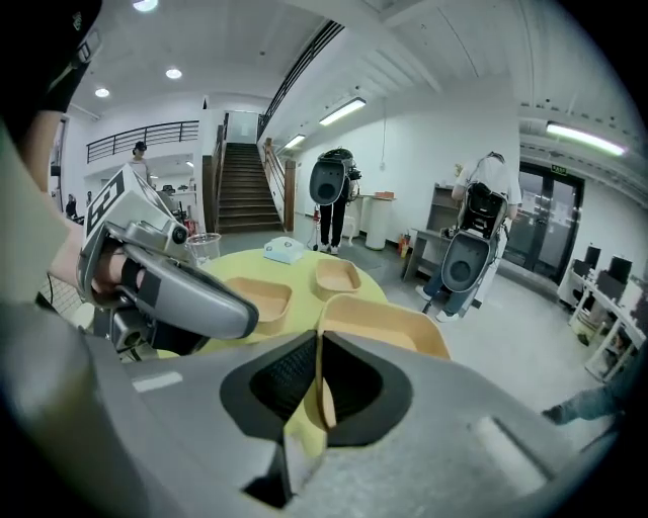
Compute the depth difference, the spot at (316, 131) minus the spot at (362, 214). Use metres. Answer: approximately 0.8m
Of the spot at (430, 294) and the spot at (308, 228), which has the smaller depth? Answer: the spot at (430, 294)
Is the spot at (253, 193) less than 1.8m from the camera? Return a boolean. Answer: false
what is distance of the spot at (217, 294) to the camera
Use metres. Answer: approximately 0.1m
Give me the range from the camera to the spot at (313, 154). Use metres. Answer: approximately 3.9m
